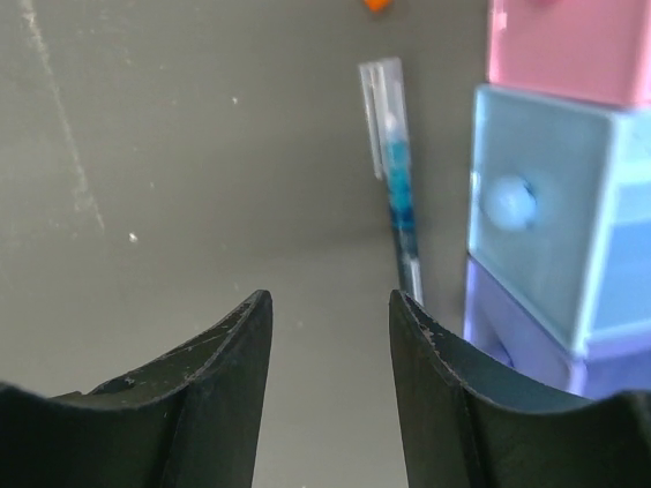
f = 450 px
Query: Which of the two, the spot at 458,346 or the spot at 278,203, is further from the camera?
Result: spot at 278,203
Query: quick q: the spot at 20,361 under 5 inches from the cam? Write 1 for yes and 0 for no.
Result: 0
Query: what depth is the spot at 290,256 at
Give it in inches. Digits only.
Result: 8
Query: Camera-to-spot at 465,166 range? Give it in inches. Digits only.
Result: 7
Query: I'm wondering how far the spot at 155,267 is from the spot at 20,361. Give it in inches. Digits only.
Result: 3
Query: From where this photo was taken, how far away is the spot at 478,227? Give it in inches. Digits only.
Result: 8
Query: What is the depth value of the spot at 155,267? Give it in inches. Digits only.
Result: 7
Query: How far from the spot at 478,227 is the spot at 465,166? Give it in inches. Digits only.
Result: 1
